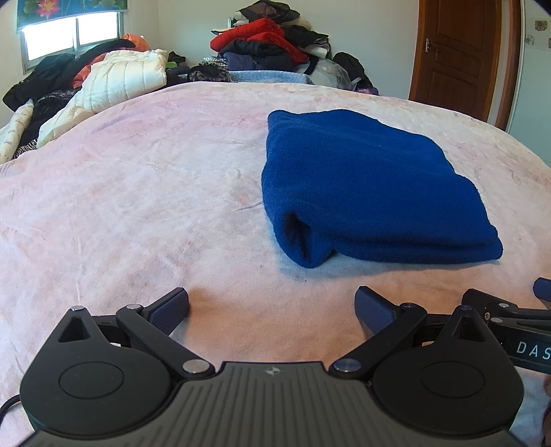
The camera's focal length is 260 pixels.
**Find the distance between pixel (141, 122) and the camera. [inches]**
15.7 inches.

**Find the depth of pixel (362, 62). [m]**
1.858 meters.

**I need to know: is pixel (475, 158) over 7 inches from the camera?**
Yep.

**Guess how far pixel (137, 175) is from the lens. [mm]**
256 millimeters.

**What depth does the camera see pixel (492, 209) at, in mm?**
220 millimeters.

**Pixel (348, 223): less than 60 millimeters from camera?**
Nope.

